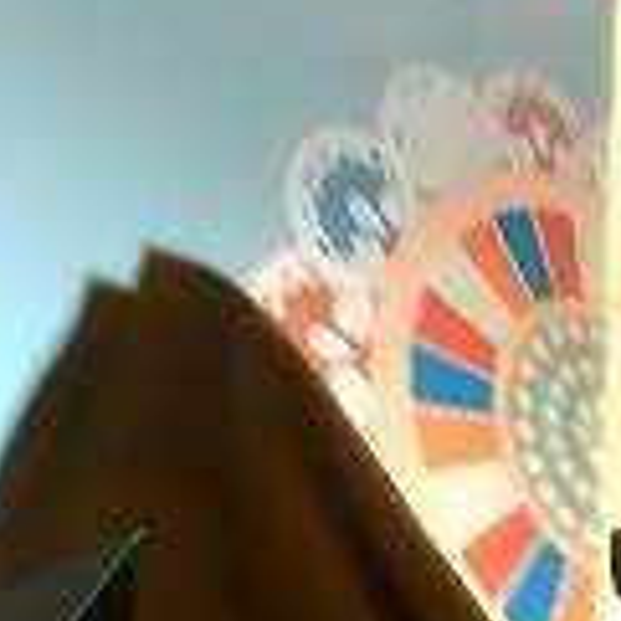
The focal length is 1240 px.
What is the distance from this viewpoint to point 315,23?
42.2 centimetres

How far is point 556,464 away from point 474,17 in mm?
174

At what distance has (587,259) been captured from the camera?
0.457m

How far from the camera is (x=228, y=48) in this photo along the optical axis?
1.297 feet

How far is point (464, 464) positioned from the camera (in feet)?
1.265

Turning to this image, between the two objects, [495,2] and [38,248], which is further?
[495,2]

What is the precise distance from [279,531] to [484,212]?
5.90 inches

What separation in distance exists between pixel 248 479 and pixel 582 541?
0.127m

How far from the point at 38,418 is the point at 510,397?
0.165 meters

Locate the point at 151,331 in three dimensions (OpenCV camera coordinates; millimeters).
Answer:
(-44, 6, 342)

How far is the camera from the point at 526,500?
39.5 cm

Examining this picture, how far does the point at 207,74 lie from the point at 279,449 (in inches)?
4.75

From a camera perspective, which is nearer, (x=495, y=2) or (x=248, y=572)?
(x=248, y=572)

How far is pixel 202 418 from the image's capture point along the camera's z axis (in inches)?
13.42

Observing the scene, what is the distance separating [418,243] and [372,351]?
46 millimetres

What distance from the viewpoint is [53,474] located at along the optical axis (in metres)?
0.311

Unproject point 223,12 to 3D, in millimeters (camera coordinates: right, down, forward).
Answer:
(-28, -95, 400)

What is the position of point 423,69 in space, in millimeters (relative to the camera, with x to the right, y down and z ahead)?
(40, -86, 442)

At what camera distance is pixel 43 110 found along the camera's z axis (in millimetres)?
348

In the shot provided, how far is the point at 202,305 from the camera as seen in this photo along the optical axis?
355 millimetres
